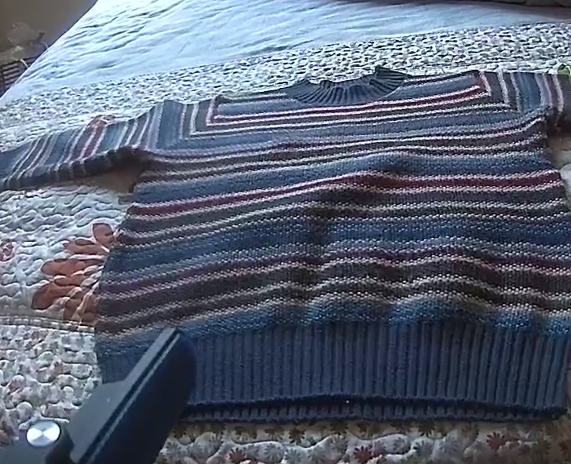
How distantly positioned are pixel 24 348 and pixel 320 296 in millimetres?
333

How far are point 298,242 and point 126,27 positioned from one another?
3.508 feet

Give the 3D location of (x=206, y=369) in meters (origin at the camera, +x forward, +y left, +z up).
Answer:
(0.407, 0.072, -0.118)

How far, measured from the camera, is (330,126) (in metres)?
0.633

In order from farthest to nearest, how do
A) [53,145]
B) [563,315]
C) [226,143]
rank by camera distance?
[53,145] → [226,143] → [563,315]

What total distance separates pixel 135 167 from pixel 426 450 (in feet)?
1.707

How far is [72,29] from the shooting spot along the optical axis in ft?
4.304

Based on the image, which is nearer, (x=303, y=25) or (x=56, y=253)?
(x=56, y=253)

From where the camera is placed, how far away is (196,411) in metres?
0.379

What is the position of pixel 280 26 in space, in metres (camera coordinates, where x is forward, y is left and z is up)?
(1.043, 0.028, 0.468)

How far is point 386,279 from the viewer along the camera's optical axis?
16.93 inches

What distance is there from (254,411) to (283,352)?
0.058 m

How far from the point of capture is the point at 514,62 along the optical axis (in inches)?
26.56

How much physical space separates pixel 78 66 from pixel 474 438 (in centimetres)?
117.3

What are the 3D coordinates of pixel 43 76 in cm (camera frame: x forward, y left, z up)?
(109.9, 65.0, 37.9)

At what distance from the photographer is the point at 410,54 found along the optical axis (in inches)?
30.42

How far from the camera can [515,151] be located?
19.59 inches

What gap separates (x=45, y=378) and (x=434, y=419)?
14.54 inches

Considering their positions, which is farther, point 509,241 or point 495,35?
point 495,35

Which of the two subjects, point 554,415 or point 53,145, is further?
point 53,145

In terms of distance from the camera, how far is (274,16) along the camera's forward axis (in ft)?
3.570

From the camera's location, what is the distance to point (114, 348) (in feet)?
1.446

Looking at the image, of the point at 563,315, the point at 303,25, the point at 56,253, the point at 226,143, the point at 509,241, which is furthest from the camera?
the point at 303,25
